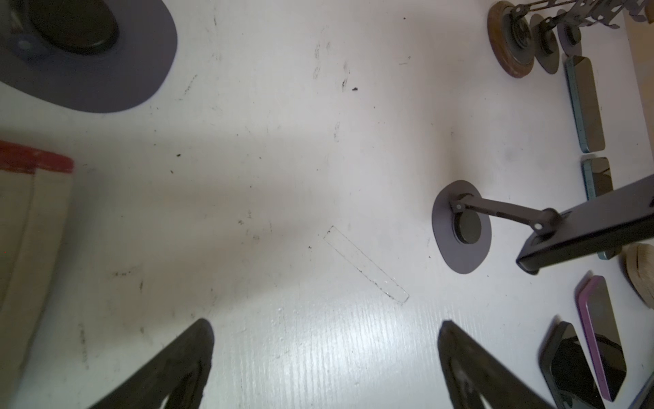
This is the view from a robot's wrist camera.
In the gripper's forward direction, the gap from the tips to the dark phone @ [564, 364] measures 9.5 centimetres.
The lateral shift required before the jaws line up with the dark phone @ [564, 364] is 28.3 centimetres to the right.
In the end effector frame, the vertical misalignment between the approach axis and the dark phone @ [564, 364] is 18.9 centimetres down.
